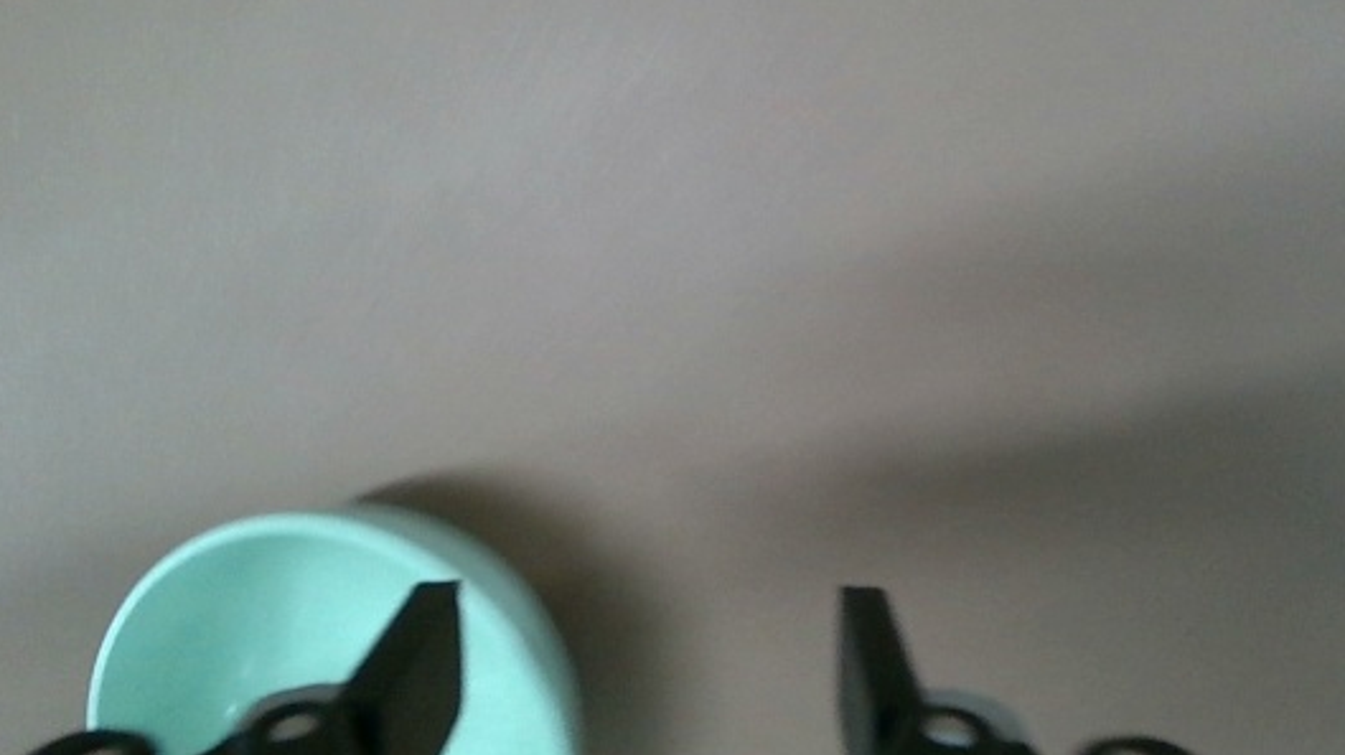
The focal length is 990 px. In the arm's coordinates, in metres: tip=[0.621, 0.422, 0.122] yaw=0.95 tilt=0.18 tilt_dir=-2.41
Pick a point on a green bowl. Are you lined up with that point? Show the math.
Green bowl: at (270, 603)
Going straight down, the gripper lands at: (753, 450)
Error right in the image ≈ -0.145 m
Error up in the image ≈ -0.048 m
Image right, in the arm's axes = (cos(yaw), sin(yaw)) = (cos(0.95), sin(0.95)) = (0.582, 0.813)
Image up, in the arm's axes = (-sin(yaw), cos(yaw)) = (-0.813, 0.582)
Move = error right × image right + error up × image up = -0.145 × (0.582, 0.813) + (-0.048) × (-0.813, 0.582) = (-0.045, -0.146) m
Target = tip + move = (0.621, 0.422) + (-0.045, -0.146) = (0.576, 0.276) m
Distance to move = √((-0.045)² + (-0.146)²) = 0.153 m
Lined up (within 0.02 m)? 0.153 ≥ 0.02, so no
